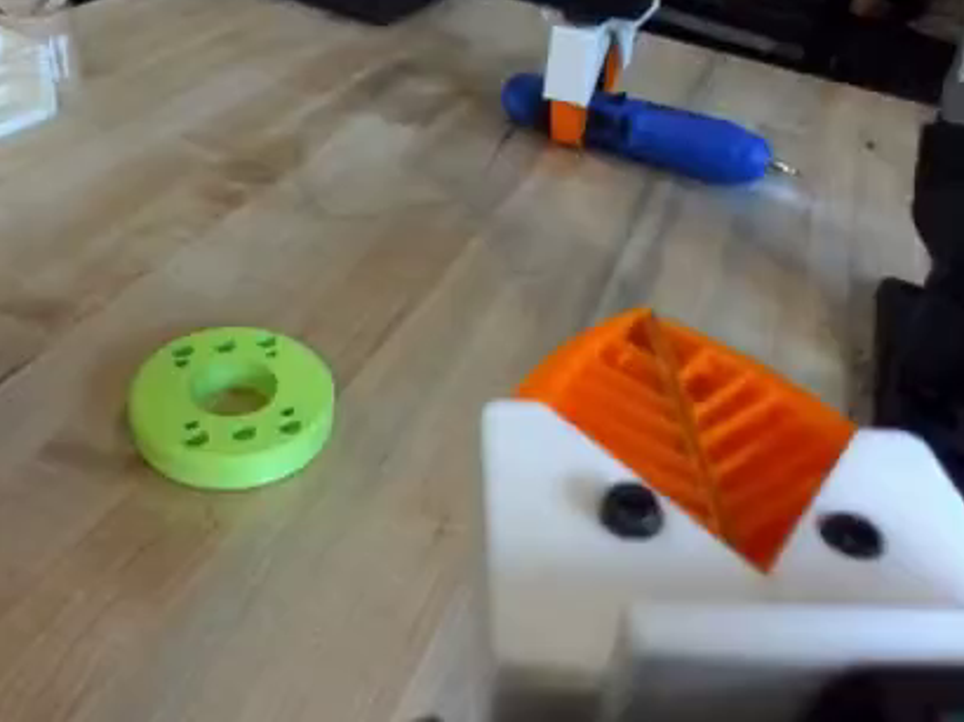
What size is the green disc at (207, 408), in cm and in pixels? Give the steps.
True size: about 8.8 cm
Edge pixels: (130, 408), (332, 408)
Size in pixels = 332 - 130 = 202 px
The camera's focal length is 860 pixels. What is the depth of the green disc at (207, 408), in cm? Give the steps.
Depth = focal length * true size / size in pixels = 860 * 8.8 / 202 = 37.5 cm
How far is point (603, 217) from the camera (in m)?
0.612
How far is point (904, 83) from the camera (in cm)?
175.0
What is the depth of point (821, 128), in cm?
80.2
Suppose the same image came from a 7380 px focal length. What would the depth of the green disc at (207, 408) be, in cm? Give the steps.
Depth = focal length * true size / size in pixels = 7380 * 8.8 / 202 = 321.5 cm
